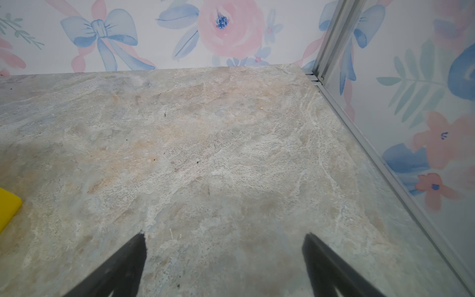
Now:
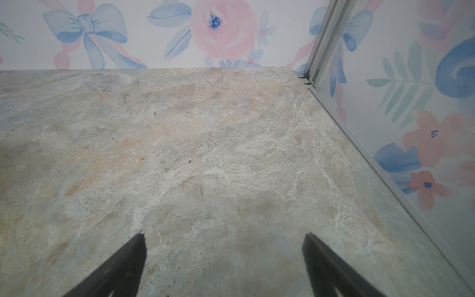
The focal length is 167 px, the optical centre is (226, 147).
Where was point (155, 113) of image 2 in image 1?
[165, 114]
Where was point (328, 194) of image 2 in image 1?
[330, 195]
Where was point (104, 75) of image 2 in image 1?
[117, 77]
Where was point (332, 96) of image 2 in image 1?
[341, 93]
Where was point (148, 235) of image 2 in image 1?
[160, 231]
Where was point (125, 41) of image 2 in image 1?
[135, 43]
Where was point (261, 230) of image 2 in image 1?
[264, 228]
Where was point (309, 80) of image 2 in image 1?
[317, 77]
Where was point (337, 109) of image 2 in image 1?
[346, 107]
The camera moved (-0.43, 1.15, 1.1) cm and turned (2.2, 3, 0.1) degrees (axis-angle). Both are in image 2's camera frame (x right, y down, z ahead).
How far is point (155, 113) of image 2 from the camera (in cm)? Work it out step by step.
In image 1: (165, 114)
Lens distortion: small
Without the rotation = (165, 114) rotated by (-2.2, -3, -0.1) degrees = (155, 120)
Parallax in y = 120 − 113 = 7 px, too small to triangulate
Depth by eye ≈ 28.3 cm
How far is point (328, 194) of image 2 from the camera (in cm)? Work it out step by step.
In image 1: (330, 195)
Lens distortion: small
Without the rotation = (330, 195) rotated by (-2.2, -3, -0.1) degrees = (319, 200)
Parallax in x = 319 − 328 = -9 px, too small to triangulate
Depth by eye ≈ 20.5 cm
